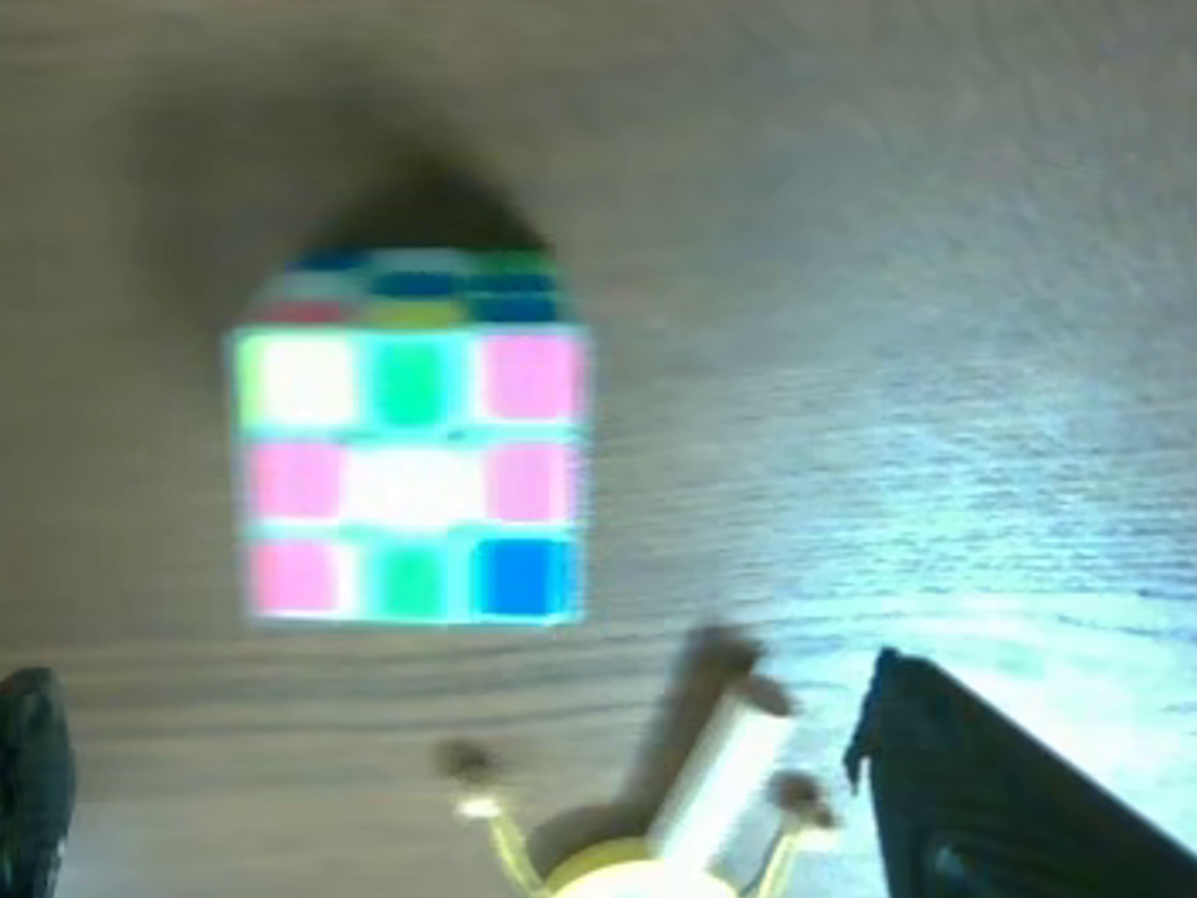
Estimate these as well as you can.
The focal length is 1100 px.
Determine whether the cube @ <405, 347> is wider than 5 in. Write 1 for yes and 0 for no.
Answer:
0
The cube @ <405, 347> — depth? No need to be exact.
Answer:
7 in
